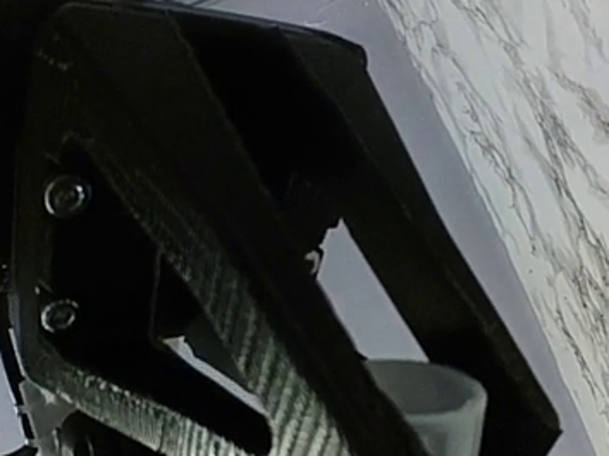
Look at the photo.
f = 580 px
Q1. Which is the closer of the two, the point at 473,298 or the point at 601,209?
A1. point at 473,298

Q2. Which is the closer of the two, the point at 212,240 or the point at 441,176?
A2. point at 212,240

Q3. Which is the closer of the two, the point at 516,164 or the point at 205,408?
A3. point at 205,408

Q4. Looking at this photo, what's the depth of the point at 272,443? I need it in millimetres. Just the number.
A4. 63

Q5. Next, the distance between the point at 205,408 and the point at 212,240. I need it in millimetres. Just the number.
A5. 26

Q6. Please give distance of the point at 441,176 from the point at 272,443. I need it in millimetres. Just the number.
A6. 649

